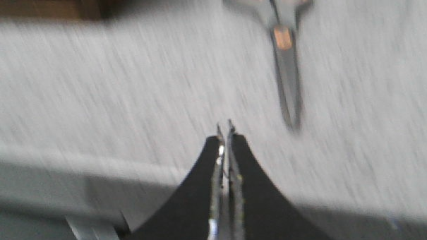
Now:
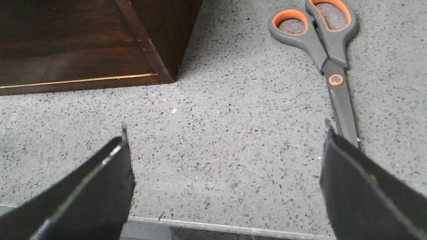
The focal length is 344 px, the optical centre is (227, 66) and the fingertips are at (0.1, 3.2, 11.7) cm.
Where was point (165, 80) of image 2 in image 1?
[91, 16]
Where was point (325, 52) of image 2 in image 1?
[275, 18]
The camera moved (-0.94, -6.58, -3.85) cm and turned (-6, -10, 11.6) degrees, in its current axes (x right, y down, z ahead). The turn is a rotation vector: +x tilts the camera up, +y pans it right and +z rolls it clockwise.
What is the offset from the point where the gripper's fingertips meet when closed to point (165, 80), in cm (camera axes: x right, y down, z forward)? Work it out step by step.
Match in image 1: (91, 16)
Lens distortion: small
Without the rotation = (91, 16) rotated by (6, 10, -11.6) degrees = (144, 4)
Parallax in y = 4 - 80 = -76 px
Pixels from centre = 4 - 66 = -62 px
Depth = (focal length · move down - pixels from centre · move ahead) / parallax = (344 · (-6.58) - (-62) · (-3.85)) / (-76) = (-2263.52 - 238.7) / (-76) = -2502.22 / (-76) = 32.9 cm
Right of the camera = (x - centre x) · depth / focal length = (165 - 227) · 32.9 / 344 = -5.9 cm
Down from the camera = (y - centre y) · depth / focal length = (80 - 66) · 32.9 / 344 = 1.3 cm
From the fingertips = (right, down, depth) - fingertips = (-5.9, 1.3, 32.9) - (0.1, 3.2, 11.7) = (-6.0, -1.9, 21.2) cm
Is that point where the fingertips would close? no
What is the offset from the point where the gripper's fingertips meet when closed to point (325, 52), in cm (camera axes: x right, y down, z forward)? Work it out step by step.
Match in image 1: (275, 18)
Lens distortion: small
Without the rotation = (275, 18) rotated by (6, 10, -11.6) degrees = (325, -37)
Parallax in y = -37 - 52 = -89 px
Pixels from centre = -37 - 66 = -103 px
Depth = (focal length · move down - pixels from centre · move ahead) / parallax = (344 · (-6.58) - (-103) · (-3.85)) / (-89) = (-2263.52 - 396.55) / (-89) = -2660.07 / (-89) = 29.9 cm
Right of the camera = (x - centre x) · depth / focal length = (325 - 227) · 29.9 / 344 = 8.5 cm
Down from the camera = (y - centre y) · depth / focal length = (52 - 66) · 29.9 / 344 = -1.2 cm
From the fingertips = (right, down, depth) - fingertips = (8.5, -1.2, 29.9) - (0.1, 3.2, 11.7) = (8.4, -4.4, 18.2) cm
Is that point where the fingertips would close? no
